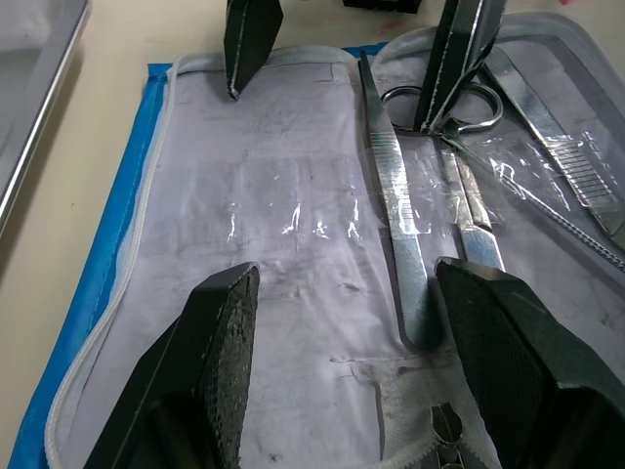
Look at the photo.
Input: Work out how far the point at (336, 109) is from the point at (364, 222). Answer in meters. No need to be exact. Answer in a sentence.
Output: The direct distance between the point at (336, 109) and the point at (364, 222) works out to 0.05 meters.
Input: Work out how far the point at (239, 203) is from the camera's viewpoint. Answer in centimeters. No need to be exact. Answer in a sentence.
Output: The point at (239, 203) is at a depth of 12 centimeters.
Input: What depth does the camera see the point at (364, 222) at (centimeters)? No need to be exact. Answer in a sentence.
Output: Looking through the camera, the point at (364, 222) is about 11 centimeters away.
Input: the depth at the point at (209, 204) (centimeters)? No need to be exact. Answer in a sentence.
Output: The camera is separated from the point at (209, 204) by 12 centimeters.
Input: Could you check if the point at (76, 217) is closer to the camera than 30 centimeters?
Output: Yes
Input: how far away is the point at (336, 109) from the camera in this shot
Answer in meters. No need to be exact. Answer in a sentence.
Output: The distance from the camera to the point at (336, 109) is 0.14 meters.
